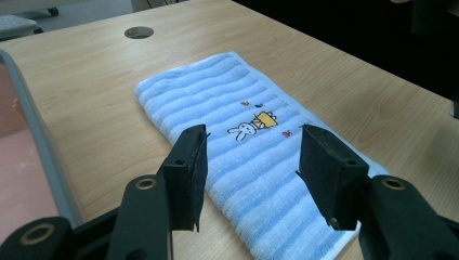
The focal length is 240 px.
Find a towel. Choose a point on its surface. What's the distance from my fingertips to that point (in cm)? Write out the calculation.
Where the fingertips would meet: pixel (249, 145), depth ≈ 11.4 cm
Towel: pixel (254, 157), depth ≈ 22.0 cm
Forward = object depth − fingertip depth = 22.0 − 11.4 = 10.6 cm
Right of the fingertips ≈ 1.4 cm
Down from the fingertips ≈ 1.8 cm
Distance = √(forward² + right² + down²) = √(10.6² + 1.4² + 1.8²) = 10.8 cm
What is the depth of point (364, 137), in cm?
26.8
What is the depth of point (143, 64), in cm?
34.1
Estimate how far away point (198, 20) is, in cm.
45.8
